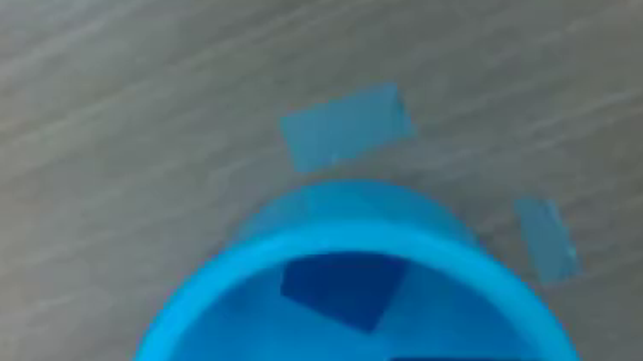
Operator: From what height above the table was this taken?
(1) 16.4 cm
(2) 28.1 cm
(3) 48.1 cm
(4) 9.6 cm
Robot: 2
